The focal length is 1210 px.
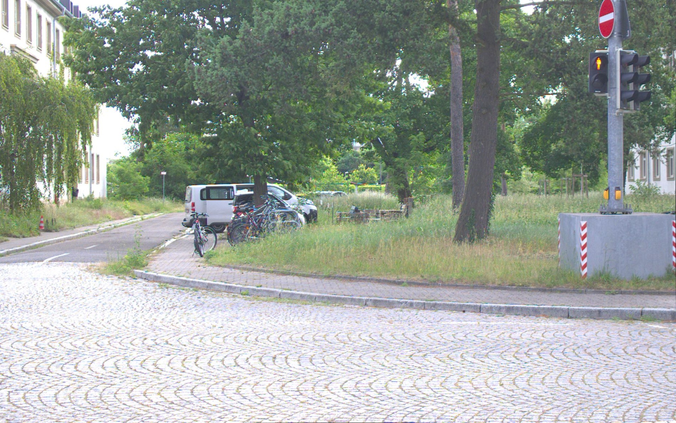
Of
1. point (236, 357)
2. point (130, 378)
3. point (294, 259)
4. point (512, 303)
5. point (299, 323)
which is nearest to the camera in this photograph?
point (130, 378)

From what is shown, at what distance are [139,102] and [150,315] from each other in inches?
845

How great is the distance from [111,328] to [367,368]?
4.13 meters

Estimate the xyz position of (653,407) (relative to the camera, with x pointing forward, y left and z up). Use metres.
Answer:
(8.50, -2.24, -1.40)

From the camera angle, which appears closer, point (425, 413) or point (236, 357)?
point (425, 413)

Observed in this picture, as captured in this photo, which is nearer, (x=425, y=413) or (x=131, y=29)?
(x=425, y=413)

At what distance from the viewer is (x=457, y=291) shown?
1775 centimetres

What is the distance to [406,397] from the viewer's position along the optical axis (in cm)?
886

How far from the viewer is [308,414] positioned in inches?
326

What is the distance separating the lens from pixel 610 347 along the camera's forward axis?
11.4 meters

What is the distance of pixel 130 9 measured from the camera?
3776 cm

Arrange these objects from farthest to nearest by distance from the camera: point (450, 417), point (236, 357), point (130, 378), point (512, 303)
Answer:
1. point (512, 303)
2. point (236, 357)
3. point (130, 378)
4. point (450, 417)

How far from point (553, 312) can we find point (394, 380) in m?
6.27

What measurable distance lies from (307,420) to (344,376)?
1.73m

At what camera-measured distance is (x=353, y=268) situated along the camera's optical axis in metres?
20.5

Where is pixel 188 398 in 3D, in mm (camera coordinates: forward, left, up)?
(8838, 1077, -1393)

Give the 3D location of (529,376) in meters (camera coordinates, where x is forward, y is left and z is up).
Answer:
(9.84, -1.58, -1.37)

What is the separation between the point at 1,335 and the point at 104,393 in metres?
3.95

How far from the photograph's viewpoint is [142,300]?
1727cm

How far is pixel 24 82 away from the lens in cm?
4691

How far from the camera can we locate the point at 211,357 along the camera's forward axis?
10788 mm

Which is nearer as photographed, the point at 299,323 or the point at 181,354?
the point at 181,354

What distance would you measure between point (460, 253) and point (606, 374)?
13.0m
